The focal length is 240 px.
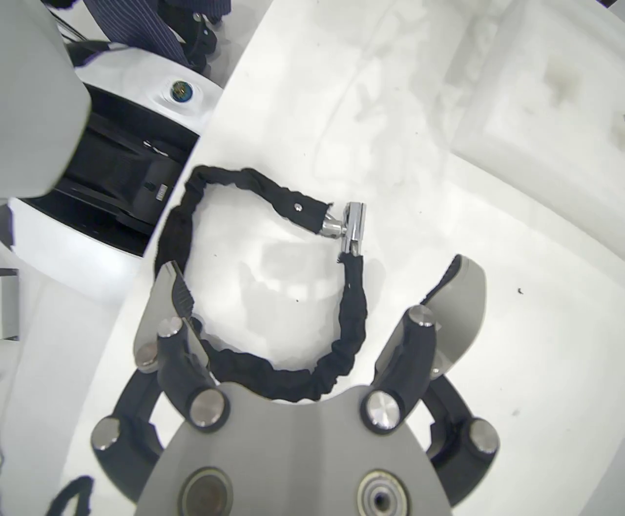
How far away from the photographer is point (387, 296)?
22.3 cm

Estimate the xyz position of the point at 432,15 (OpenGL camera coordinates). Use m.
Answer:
(0.144, 0.254, -0.229)

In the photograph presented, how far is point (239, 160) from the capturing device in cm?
23.0

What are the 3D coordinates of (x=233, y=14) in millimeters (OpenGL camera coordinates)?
(-252, 885, -825)

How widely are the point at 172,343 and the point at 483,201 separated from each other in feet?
0.915

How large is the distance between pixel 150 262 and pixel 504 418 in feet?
1.286

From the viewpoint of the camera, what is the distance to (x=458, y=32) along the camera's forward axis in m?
0.228

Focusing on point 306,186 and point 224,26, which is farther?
point 224,26

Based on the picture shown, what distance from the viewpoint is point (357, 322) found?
0.670ft

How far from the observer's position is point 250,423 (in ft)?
0.181

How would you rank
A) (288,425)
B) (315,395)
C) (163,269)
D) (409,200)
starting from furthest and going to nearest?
(409,200) > (315,395) > (163,269) > (288,425)

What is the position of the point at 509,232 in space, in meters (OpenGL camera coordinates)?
(0.209, 0.017, -0.221)

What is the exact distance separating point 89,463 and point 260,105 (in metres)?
0.414

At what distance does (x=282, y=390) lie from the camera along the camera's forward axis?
0.205 meters

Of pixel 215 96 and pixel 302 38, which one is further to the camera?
pixel 215 96

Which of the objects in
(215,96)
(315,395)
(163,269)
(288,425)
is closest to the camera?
(288,425)

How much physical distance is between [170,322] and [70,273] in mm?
622

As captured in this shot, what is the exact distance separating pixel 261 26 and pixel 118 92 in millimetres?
469

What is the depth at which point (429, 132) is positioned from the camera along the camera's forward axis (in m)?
0.226

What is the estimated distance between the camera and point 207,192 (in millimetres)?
229

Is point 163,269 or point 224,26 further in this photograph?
point 224,26

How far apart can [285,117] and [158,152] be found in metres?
0.483

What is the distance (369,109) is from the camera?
22.8cm
